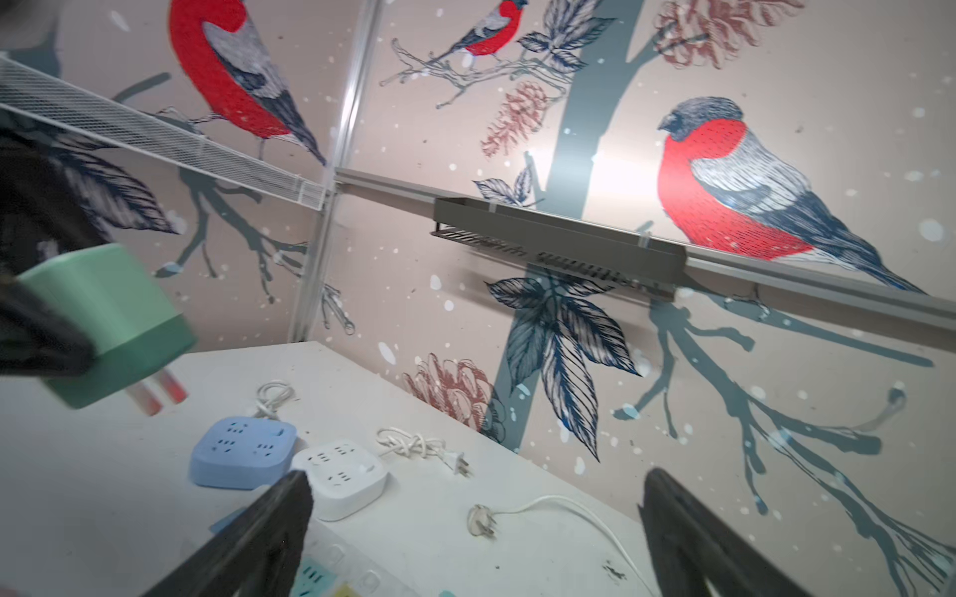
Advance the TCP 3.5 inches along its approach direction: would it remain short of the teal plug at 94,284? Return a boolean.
false

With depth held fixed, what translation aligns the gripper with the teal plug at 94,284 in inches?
left by 5.1 inches, then up by 1.5 inches

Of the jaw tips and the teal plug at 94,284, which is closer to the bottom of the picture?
the jaw tips

